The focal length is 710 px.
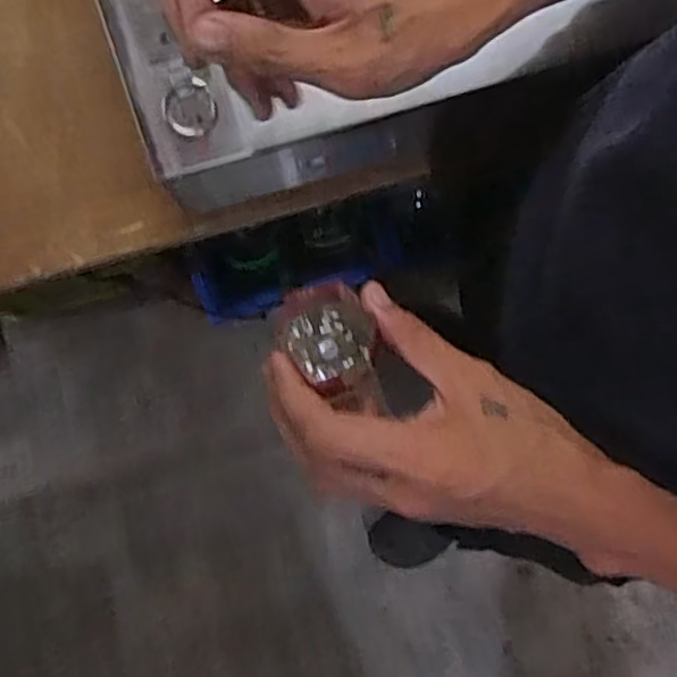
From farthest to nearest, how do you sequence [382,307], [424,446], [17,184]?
[17,184], [382,307], [424,446]

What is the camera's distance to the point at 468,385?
1.073ft

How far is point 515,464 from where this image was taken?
313 mm

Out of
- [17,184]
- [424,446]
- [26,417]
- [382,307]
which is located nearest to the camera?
[424,446]

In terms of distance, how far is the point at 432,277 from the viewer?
110.1 cm

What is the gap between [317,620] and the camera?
1366mm

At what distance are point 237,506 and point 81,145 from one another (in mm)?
872

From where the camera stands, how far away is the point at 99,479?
1.291m

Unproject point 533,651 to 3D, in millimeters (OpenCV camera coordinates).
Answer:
(369, 593, 1352)

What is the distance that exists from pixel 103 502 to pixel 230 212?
0.872m

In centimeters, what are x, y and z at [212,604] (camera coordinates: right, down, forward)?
(-23.7, 50.4, 135.0)

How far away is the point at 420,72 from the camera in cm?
32.7

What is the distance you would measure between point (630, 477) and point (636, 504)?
1.2cm

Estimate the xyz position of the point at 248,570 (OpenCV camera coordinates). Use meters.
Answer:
(-0.171, 0.441, 1.354)

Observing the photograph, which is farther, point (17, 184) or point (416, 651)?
point (416, 651)

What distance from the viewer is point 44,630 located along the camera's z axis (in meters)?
1.297

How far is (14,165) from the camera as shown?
0.596 meters

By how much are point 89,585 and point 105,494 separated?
172 mm

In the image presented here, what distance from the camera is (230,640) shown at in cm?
134.9

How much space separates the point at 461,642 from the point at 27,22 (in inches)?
48.83

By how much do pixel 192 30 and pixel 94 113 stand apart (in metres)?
0.342

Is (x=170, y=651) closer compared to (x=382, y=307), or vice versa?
(x=382, y=307)

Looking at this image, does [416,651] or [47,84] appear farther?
[416,651]
